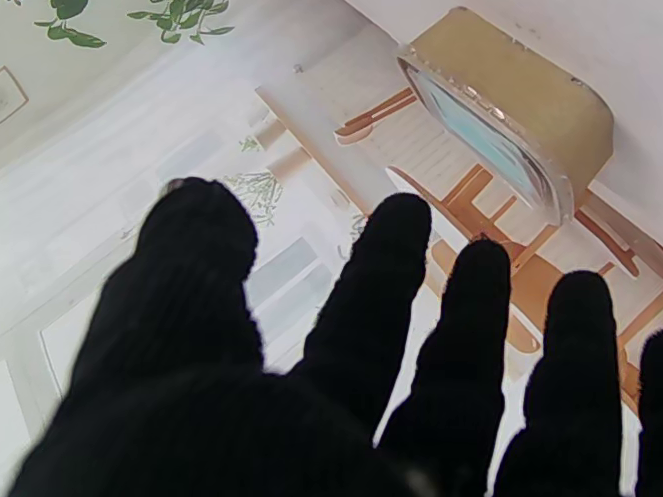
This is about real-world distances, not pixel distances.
Euclidean point (483, 222)–point (417, 129) = 14.6cm
point-to-point distance point (480, 227)–point (565, 56) = 29.6cm
point (417, 129) depth (from camera) = 63.5cm
